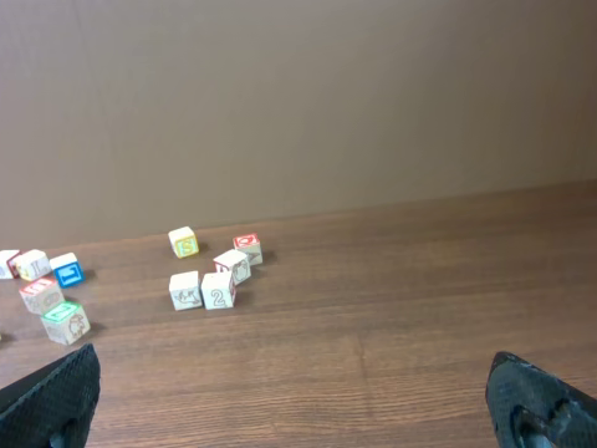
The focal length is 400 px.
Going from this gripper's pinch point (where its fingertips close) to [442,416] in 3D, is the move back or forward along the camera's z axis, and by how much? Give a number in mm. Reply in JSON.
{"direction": "forward", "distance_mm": 201}

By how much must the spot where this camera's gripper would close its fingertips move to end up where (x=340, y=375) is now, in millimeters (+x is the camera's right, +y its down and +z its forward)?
(37, 93, 246)

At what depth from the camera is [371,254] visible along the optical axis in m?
0.516

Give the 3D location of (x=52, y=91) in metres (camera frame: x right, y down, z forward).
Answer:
(-0.336, -0.181, 0.543)

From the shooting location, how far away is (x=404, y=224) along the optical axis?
0.584 meters

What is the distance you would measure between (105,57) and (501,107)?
0.569 m

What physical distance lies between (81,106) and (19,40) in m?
0.104

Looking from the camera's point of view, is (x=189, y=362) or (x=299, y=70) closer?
(x=189, y=362)

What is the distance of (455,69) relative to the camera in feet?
1.888

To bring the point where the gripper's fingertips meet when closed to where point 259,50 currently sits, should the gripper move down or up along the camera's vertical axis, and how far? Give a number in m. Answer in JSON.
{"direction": "up", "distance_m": 0.269}

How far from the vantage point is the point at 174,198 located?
622mm

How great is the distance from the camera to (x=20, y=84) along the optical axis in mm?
536

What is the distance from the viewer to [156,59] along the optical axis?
53.7 cm

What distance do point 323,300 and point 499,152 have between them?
39.8cm

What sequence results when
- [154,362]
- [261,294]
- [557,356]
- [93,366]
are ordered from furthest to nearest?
[261,294]
[154,362]
[557,356]
[93,366]

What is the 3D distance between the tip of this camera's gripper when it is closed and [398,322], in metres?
0.319

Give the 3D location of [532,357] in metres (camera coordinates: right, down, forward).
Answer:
(0.196, 0.112, 0.337)

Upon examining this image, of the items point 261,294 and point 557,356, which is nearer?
point 557,356

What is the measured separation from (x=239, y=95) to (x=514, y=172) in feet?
1.471

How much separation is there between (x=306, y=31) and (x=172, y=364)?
441 mm

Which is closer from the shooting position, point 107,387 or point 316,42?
point 107,387

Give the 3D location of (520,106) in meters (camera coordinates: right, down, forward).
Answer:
(0.333, -0.176, 0.605)

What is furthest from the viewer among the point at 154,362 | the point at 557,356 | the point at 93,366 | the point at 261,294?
the point at 261,294

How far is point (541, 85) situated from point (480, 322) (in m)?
0.412

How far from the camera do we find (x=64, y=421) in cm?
8.1

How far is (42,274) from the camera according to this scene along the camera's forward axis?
1.797 feet

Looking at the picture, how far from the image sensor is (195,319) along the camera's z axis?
0.430m
